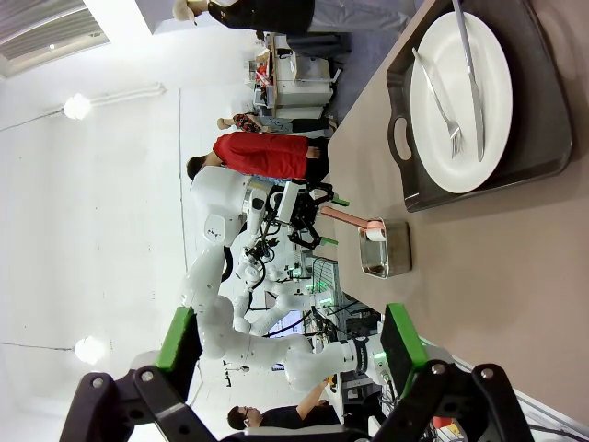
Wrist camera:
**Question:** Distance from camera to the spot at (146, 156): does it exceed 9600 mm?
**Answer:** No

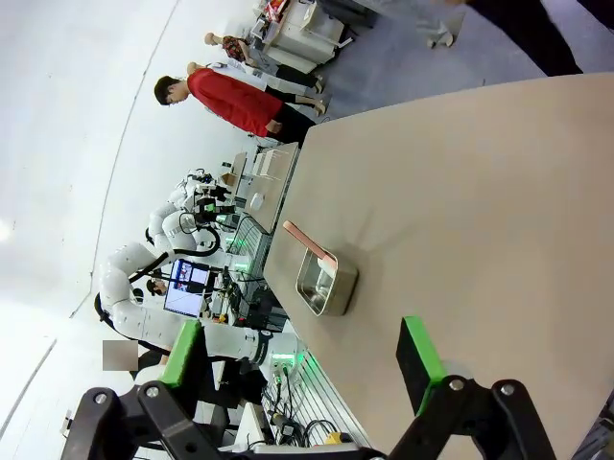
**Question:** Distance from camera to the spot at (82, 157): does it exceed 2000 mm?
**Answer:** Yes

